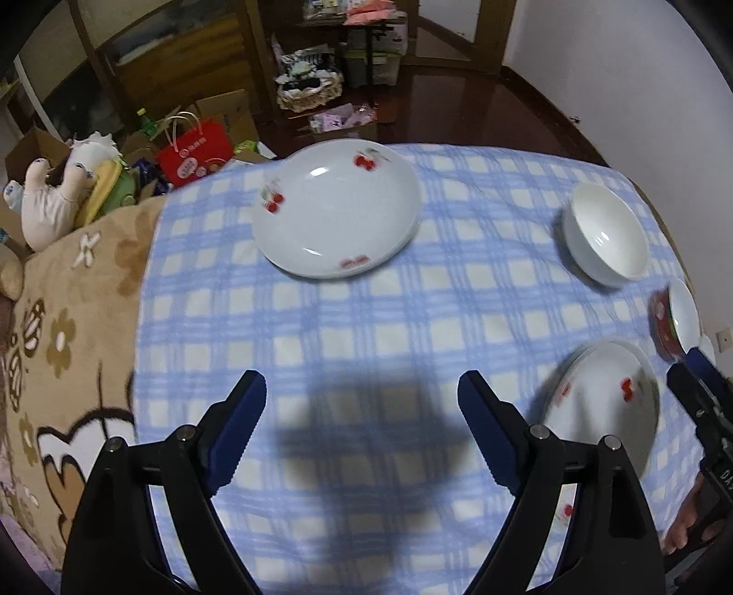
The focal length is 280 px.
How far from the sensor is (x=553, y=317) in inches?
9.60

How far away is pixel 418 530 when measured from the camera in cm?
17.8

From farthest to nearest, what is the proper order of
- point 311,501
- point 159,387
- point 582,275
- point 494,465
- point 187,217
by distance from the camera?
1. point 187,217
2. point 582,275
3. point 159,387
4. point 311,501
5. point 494,465

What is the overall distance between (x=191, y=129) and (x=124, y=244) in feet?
2.057

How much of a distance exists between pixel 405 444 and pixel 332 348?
0.106m

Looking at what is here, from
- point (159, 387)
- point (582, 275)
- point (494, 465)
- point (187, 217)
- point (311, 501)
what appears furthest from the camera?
point (187, 217)

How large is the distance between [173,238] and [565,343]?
0.468 metres

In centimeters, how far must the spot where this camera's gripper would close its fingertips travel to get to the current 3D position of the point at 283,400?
13.5

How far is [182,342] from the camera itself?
246mm

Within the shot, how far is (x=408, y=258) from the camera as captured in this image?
27.7cm

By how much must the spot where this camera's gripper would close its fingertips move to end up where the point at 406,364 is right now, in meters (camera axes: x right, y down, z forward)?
(0.038, 0.022, 0.109)

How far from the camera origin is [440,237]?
0.938 feet

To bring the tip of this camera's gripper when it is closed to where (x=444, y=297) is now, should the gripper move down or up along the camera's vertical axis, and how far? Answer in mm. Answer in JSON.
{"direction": "up", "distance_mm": 35}

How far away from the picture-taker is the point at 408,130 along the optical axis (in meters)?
1.027

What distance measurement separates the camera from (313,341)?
0.823 feet

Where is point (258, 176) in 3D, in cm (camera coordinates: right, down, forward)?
(-13.7, -16.1, 33.0)

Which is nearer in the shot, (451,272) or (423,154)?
(451,272)

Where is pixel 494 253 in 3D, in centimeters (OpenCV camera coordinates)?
(13.9, -4.7, 27.6)

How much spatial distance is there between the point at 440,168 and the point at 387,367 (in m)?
0.253

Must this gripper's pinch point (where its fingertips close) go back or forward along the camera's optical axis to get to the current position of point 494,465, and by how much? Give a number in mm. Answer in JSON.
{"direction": "back", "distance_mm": 59}

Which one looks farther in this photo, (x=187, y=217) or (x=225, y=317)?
(x=187, y=217)

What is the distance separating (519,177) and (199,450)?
1.382ft

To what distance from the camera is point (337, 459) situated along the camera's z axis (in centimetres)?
21.0

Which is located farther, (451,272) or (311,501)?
(451,272)

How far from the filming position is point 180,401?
0.224 meters

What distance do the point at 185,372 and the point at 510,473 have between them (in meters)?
0.281

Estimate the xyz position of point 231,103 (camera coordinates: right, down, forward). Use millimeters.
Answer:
(-484, -715, 772)
